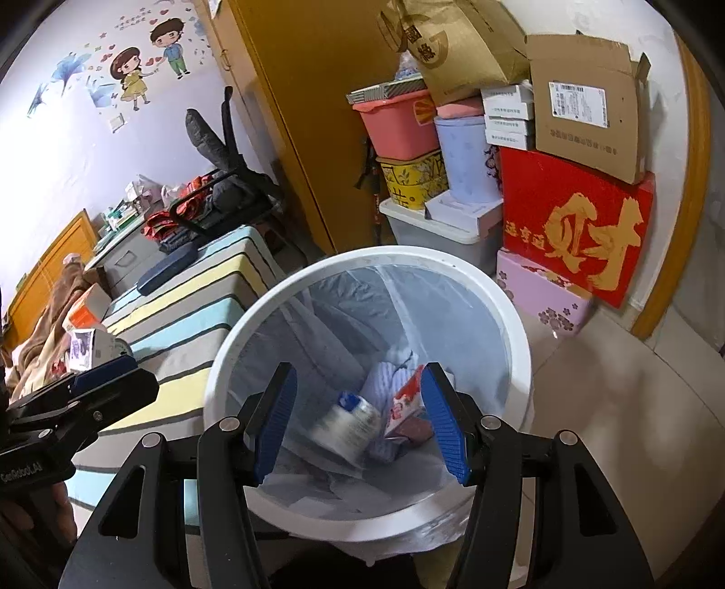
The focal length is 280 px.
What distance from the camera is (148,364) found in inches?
10.34

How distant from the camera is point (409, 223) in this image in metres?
0.84

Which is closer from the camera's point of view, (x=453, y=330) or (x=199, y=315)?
(x=453, y=330)

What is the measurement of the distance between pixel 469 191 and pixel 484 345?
2.081ft

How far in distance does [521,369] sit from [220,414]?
0.20 meters

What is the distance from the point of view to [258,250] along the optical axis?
0.43m

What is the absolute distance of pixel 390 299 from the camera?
280 mm

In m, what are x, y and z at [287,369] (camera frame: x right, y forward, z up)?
(-0.027, 0.108, -0.028)

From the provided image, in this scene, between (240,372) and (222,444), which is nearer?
(222,444)

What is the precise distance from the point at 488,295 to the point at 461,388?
10.2cm

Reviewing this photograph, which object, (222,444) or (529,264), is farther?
(529,264)

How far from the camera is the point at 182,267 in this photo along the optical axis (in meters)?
0.42

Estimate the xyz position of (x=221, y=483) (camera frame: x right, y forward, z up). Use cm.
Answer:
(-3.2, 5.1, -4.4)

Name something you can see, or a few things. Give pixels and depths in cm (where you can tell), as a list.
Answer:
- white trash bin [508, 313]: 16.1 cm
- brown cardboard box [585, 100]
- grey storage tub [435, 236]: 79.0 cm
- pink basket [399, 123]: 65.1 cm
- blue cap [348, 401]
- thin clear bag [340, 295]

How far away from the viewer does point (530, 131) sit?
0.42m

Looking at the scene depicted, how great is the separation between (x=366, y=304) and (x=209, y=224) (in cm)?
79.3

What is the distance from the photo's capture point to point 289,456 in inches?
8.68

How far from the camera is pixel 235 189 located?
839mm
